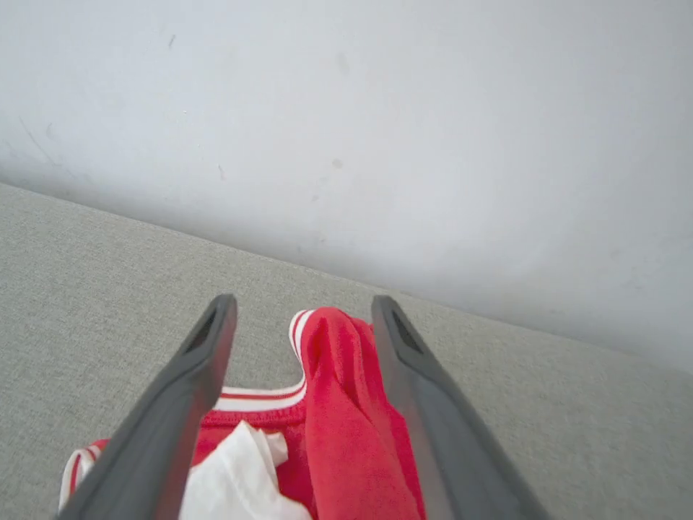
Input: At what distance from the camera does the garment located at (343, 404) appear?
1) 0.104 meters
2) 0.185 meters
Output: 2
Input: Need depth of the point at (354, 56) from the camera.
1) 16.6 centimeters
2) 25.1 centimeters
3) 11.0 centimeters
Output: 2
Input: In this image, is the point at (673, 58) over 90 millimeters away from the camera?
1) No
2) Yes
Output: 2
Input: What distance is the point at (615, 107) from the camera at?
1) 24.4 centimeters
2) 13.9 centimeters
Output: 1
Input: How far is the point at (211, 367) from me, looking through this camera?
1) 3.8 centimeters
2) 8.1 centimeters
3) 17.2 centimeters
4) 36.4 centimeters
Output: 2
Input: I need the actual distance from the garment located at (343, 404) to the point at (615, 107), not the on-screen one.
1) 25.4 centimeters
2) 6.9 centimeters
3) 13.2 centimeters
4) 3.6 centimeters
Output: 1
